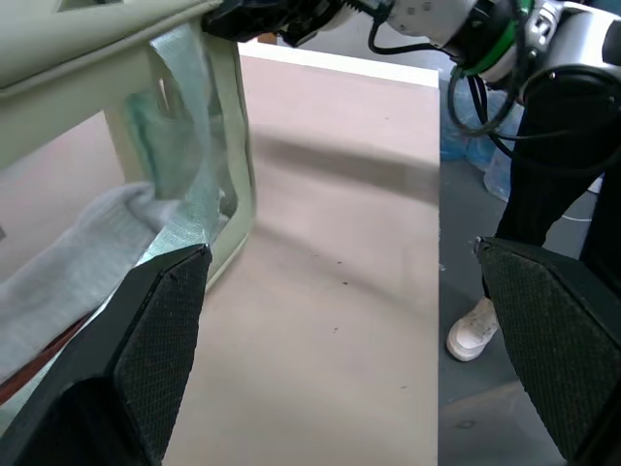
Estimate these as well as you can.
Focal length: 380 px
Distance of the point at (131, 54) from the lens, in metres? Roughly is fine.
I'd say 0.14 m.
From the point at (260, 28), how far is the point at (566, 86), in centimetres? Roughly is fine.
Roughly 22 cm in a straight line.
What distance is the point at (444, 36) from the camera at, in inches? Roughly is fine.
Somewhere near 12 in.
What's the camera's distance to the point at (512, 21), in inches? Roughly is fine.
It's roughly 11 in from the lens.
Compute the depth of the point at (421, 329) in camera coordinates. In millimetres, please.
The depth is 239 mm.
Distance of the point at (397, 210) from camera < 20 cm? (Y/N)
N
